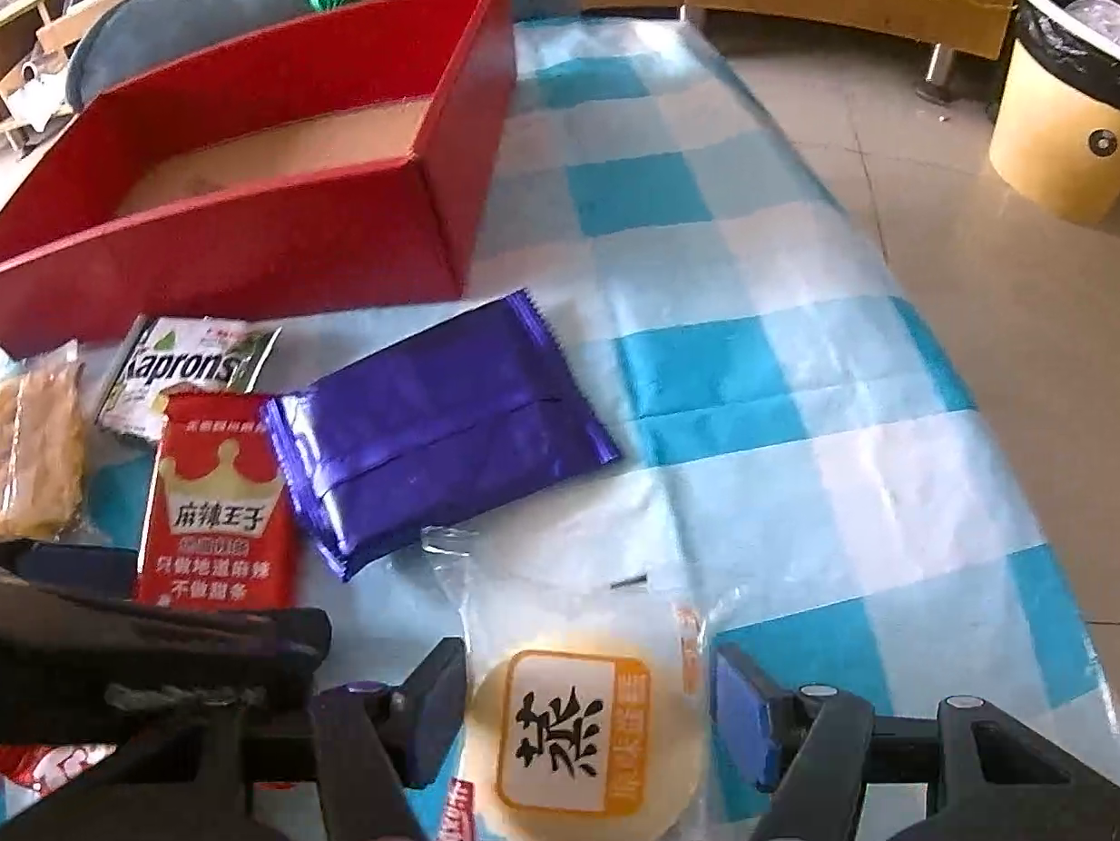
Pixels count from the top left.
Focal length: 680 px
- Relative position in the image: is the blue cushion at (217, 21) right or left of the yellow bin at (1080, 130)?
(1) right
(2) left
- (2) left
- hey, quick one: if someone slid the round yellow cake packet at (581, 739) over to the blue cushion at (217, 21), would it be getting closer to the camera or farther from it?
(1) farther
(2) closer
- (1) farther
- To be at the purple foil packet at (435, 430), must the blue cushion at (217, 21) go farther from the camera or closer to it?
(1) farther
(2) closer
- (2) closer
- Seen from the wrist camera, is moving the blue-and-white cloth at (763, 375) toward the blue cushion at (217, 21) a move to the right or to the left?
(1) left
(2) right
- (1) left
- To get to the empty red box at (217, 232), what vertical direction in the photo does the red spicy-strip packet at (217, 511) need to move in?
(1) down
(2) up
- (2) up
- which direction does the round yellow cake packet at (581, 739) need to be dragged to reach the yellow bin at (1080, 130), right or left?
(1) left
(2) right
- (2) right
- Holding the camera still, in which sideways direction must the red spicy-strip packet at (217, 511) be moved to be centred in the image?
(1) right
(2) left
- (1) right
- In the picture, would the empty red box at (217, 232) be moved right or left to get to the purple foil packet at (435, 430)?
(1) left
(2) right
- (2) right
